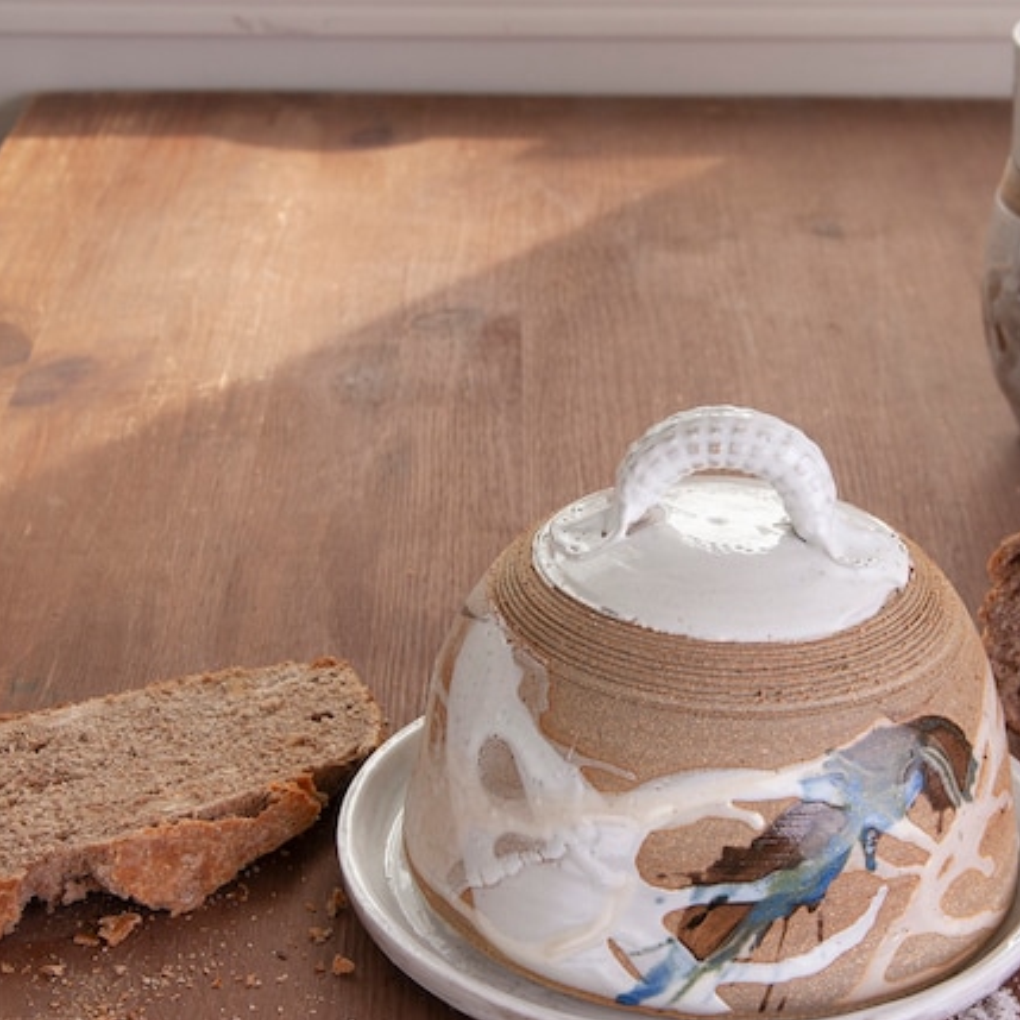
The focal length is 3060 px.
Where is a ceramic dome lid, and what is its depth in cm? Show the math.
Location: (723, 536)
Edge pixels: (543, 526), (909, 555)
Size in the image = sqrt((909 - 543)**2 + (555 - 526)**2) = 367 px
Actual size ~ 7.5 cm
Distance = focal length * actual size / size in the image = 3060 * 7.5 / 367 = 62.5 cm
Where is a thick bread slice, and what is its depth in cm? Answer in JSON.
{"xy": [72, 802], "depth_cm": 68.6}
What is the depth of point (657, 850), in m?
0.60
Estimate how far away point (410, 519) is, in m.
0.85
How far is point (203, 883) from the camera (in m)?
0.67
